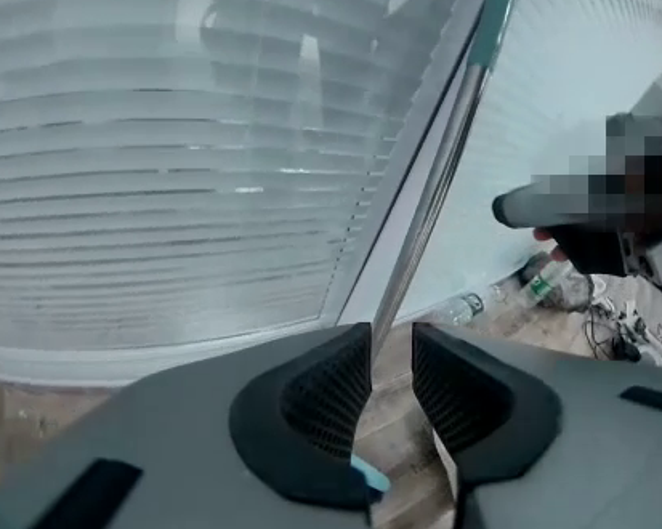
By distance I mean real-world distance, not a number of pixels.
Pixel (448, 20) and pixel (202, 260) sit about 14.1 inches from each other.
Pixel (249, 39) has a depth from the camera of 4.6 inches.
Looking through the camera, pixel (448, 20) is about 4.6 inches away.
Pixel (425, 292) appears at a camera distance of 25.8 inches.
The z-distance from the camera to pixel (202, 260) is 11.5 inches.
